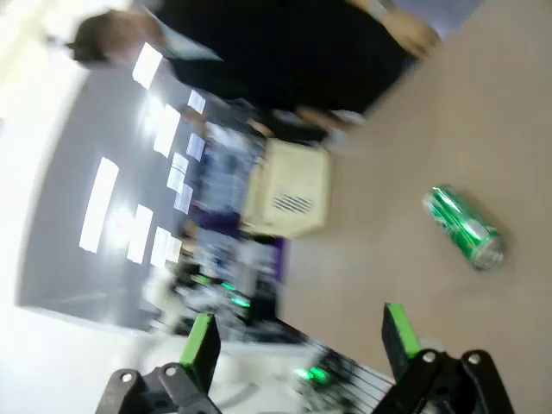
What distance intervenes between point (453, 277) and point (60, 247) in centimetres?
283.3

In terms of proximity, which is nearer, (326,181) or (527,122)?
(527,122)

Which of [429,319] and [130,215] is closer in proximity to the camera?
[429,319]

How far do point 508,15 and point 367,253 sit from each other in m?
0.533

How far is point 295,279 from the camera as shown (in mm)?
1103

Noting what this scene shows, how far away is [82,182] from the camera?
2481 mm

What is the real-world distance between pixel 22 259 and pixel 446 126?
2.473 m

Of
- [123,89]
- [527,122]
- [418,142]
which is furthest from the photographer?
[123,89]

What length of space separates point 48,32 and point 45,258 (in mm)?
1983

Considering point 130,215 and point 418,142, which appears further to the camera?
point 130,215

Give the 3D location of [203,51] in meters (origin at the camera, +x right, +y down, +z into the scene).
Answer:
(-0.175, -0.387, 0.659)

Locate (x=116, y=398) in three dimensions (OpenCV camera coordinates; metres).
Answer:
(-0.056, 0.065, 0.085)

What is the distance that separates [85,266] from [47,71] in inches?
77.02

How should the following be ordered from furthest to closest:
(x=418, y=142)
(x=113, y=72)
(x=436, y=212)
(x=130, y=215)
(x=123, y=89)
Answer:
(x=130, y=215) → (x=123, y=89) → (x=113, y=72) → (x=418, y=142) → (x=436, y=212)

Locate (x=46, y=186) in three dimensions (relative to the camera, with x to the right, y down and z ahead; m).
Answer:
(-1.755, -0.205, 1.903)

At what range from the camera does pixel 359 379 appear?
76.5cm

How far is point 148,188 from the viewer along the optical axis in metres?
4.405

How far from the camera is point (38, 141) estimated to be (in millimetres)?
1779

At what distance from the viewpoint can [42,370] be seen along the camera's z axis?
142.9cm

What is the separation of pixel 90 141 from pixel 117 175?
822mm

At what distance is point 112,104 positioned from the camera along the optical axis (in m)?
2.709

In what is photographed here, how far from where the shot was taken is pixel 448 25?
146.0 cm

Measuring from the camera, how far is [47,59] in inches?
72.73
